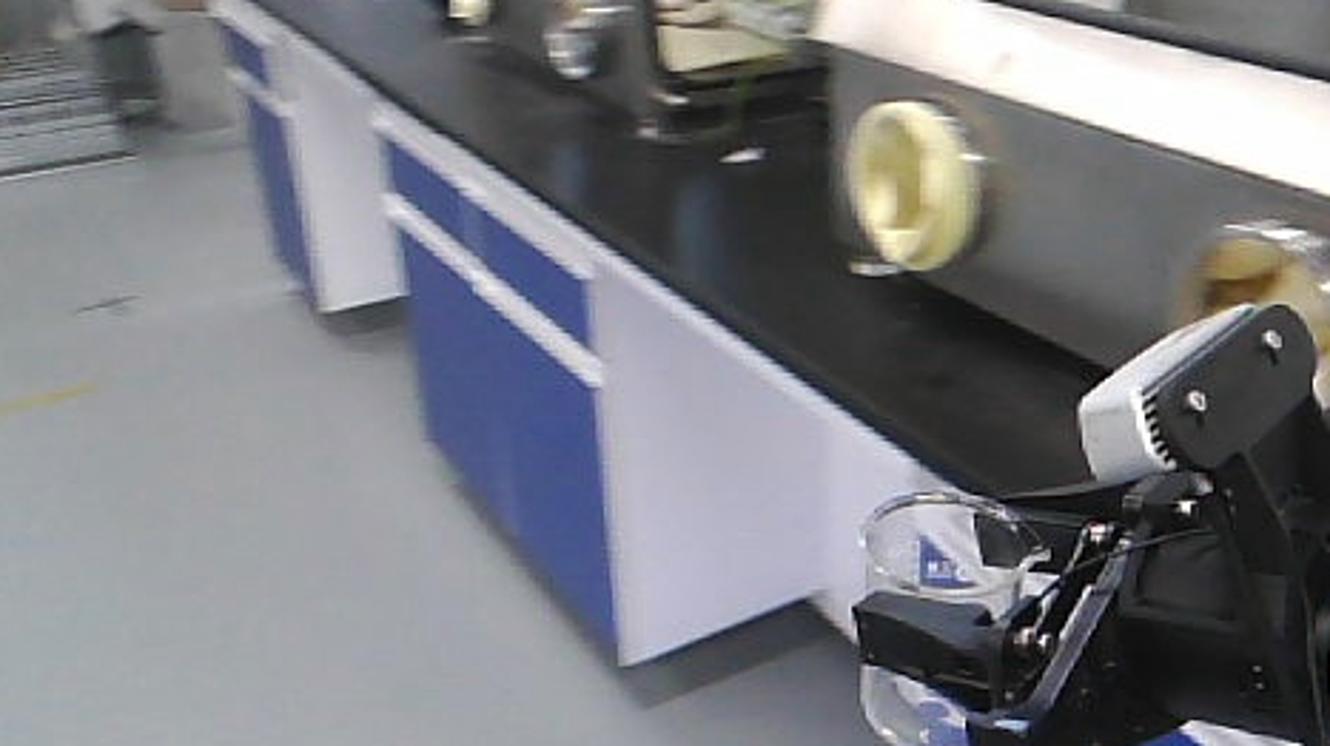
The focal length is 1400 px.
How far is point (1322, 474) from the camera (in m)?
0.390
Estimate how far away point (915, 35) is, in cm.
122.5
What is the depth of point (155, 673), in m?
2.065
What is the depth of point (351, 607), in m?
2.292
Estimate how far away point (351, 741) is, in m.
1.957
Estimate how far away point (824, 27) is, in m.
1.317
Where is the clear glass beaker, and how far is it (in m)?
(998, 545), 0.483 m
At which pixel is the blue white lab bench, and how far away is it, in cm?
(679, 351), 181.8 cm
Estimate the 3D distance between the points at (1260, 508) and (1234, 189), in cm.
67.6
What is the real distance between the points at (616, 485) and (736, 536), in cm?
22.6
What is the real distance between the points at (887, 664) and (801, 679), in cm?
163.1
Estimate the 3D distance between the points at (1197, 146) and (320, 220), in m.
2.462
